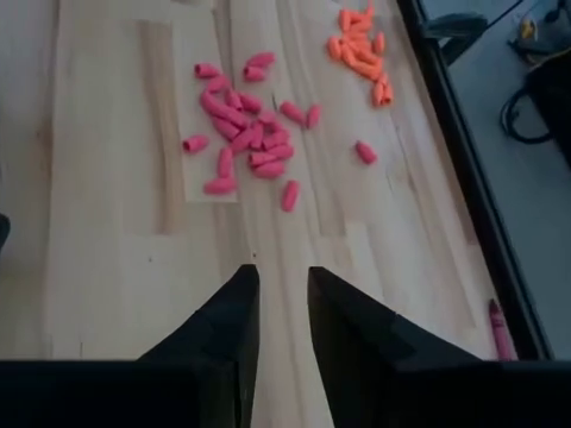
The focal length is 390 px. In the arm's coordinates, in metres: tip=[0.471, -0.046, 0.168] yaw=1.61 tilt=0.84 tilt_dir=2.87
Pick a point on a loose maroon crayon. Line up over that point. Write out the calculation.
Loose maroon crayon: at (501, 331)
Going straight down, the gripper lands at: (181, 344)
Offset right in the image ≈ 0.290 m
Offset up in the image ≈ 0.022 m
Image right, in the arm's axes = (cos(yaw), sin(yaw)) = (cos(1.61), sin(1.61)) = (-0.039, 0.999)
Image up, in the arm's axes = (-sin(yaw), cos(yaw)) = (-0.999, -0.039)
Move = offset right × image right + offset up × image up = 0.290 × (-0.039, 0.999) + 0.022 × (-0.999, -0.039) = (-0.033, 0.289) m
Goal = tip + move = (0.471, -0.046) + (-0.033, 0.289) = (0.438, 0.243) m
Length of the move = √((-0.033)² + 0.289²) = 0.291 m
Lined up before moving (within 0.02 m)? 0.291 ≥ 0.02, so no
